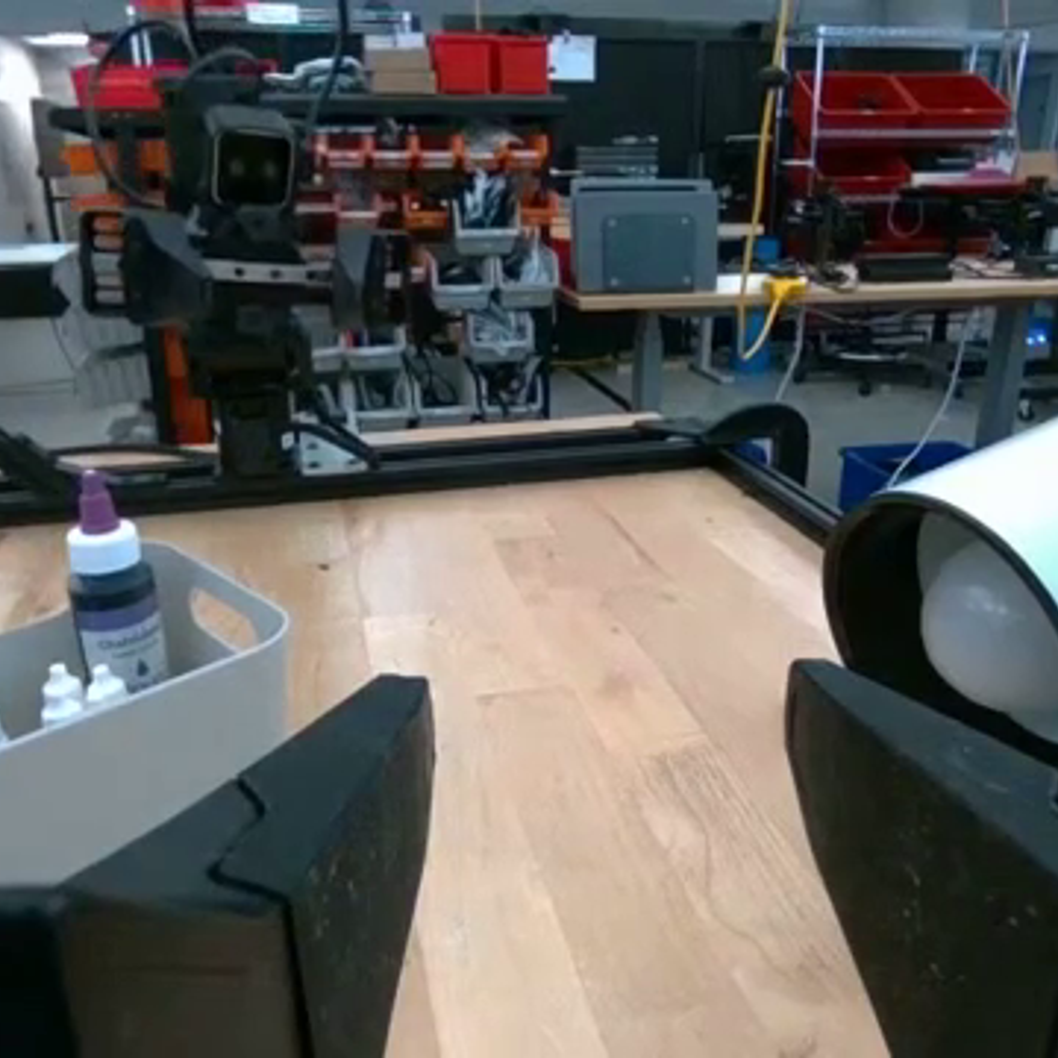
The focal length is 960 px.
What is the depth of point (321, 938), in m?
0.064
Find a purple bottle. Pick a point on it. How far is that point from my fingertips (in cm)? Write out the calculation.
Where the fingertips would meet: at (616, 693), depth ≈ 10.9 cm
Purple bottle: at (110, 589), depth ≈ 36.1 cm
Forward = object depth - fingertip depth = 36.1 - 10.9 = 25.2 cm
Right of the fingertips ≈ -16.8 cm
Down from the fingertips ≈ 0.3 cm
Total distance = sqrt(forward^2 + right^2 + down^2) = sqrt(25.2^2 + (-16.8)^2 + 0.3^2) = 30.3 cm
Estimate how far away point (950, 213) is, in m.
3.084
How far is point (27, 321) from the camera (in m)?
2.343
